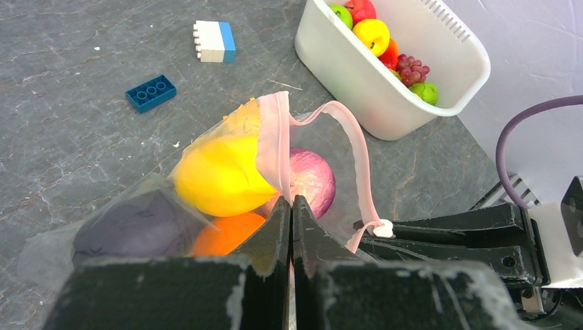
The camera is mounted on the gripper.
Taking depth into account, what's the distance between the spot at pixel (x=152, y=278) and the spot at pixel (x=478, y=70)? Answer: 66.9 cm
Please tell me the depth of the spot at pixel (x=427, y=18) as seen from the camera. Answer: 60.9 cm
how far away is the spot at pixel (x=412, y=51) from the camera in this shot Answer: 66.2 cm
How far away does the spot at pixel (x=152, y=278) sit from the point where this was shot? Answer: 3.2 cm
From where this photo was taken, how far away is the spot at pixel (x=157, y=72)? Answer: 48.0 cm
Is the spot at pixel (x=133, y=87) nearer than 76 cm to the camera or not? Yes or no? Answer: Yes
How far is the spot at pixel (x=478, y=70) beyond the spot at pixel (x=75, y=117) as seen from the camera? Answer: 15.0 cm
